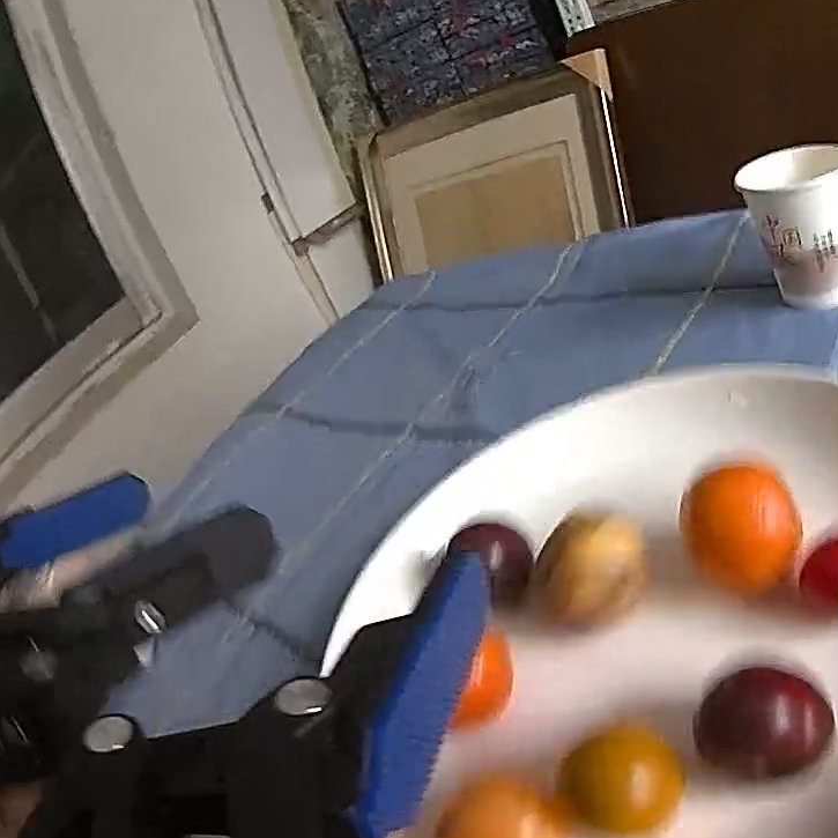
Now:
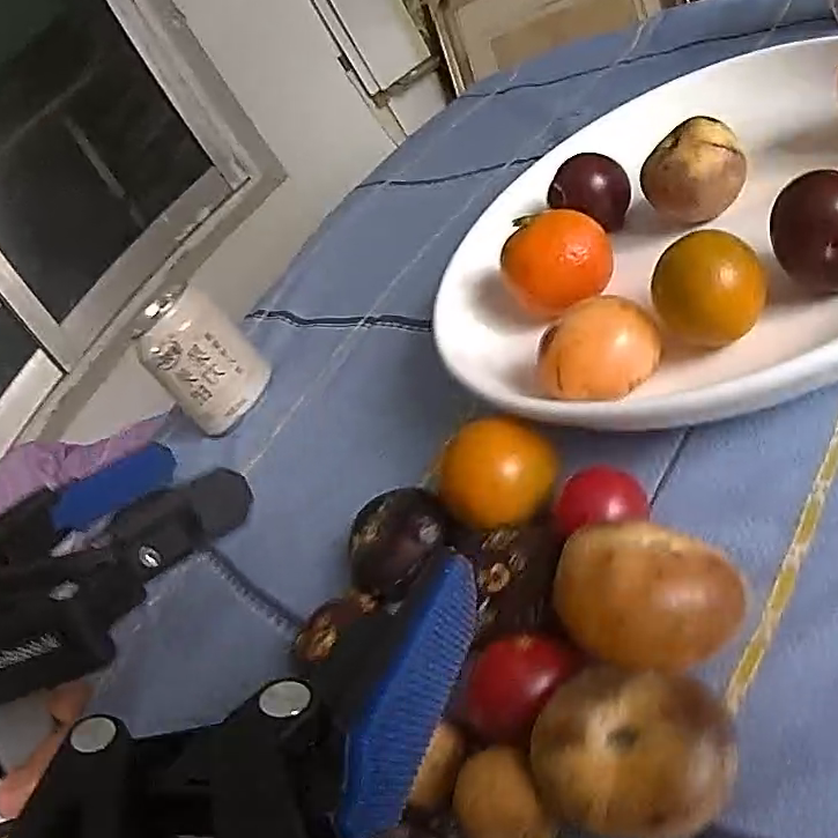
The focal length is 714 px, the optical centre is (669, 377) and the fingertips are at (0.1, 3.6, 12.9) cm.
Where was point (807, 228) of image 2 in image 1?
[734, 731]
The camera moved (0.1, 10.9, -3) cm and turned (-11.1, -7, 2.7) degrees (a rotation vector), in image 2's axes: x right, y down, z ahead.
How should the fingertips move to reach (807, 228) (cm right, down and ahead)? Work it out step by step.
In image 1: (734, 731)
Lens distortion: too large to triangulate
Depth ≈ 21.8 cm
Right of the camera ≈ 4.3 cm
Down from the camera ≈ -4.7 cm
Offset = (right, down, depth) - fingertips = (4.3, -4.7, 21.8) - (0.1, 3.6, 12.9) = (4.2, -8.3, 8.9) cm
If I closed now, would that point be between the fingertips? no
